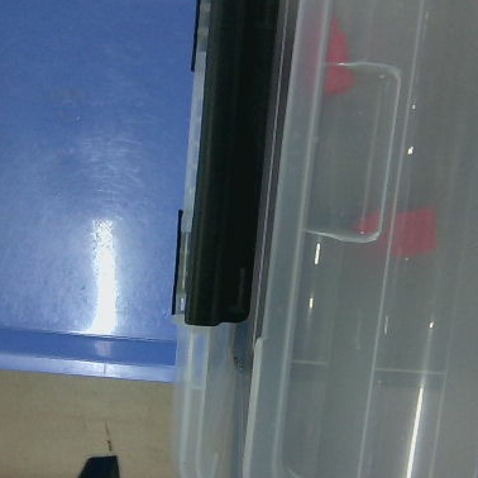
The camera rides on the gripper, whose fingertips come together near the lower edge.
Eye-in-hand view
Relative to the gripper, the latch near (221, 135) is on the left.
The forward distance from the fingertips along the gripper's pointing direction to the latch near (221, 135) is 125 millimeters.
